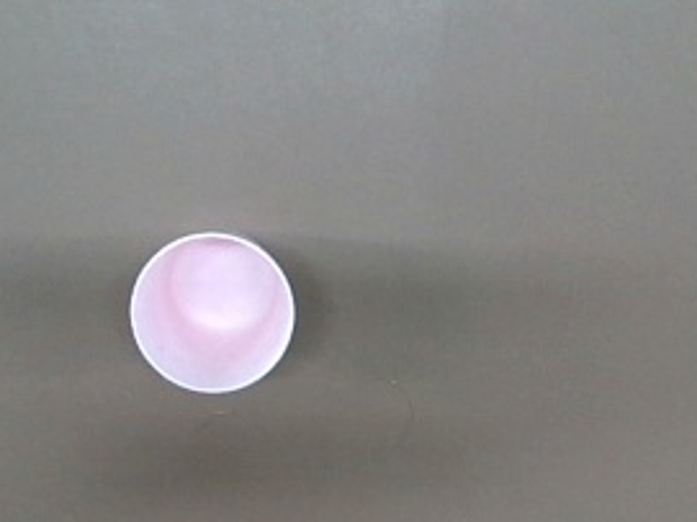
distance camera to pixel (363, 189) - 542 mm
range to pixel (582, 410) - 572 mm
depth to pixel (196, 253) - 538 mm
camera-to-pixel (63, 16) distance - 516 mm
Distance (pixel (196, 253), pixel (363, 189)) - 96 mm
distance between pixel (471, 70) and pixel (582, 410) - 202 mm
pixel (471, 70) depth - 535 mm
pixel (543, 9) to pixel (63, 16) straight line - 247 mm
